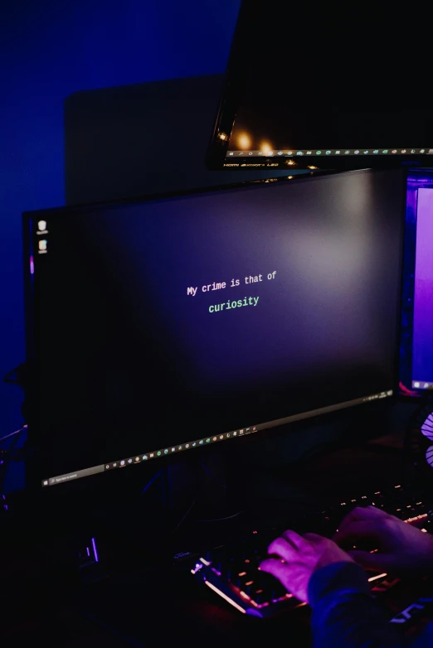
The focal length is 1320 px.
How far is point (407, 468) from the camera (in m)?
2.240
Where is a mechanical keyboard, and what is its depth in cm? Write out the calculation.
Position in the image: (254, 546)
Endpoints: (209, 587), (421, 500)
Size in the image = √((421 - 209)² + (587 - 500)²) = 229 px
Actual size ≈ 32.0 cm
Depth = focal length × actual size / size in the image = 1320 × 32.0 / 229 = 184.5 cm
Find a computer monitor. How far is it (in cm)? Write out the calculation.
Position in the image: (209, 316)
Endpoints: (30, 386), (398, 250)
Size in the image = √((398 - 30)² + (386 - 250)²) = 392 px
Actual size ≈ 58.5 cm
Depth = focal length × actual size / size in the image = 1320 × 58.5 / 392 = 197.0 cm
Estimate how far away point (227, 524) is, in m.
2.035
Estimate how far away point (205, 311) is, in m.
1.958
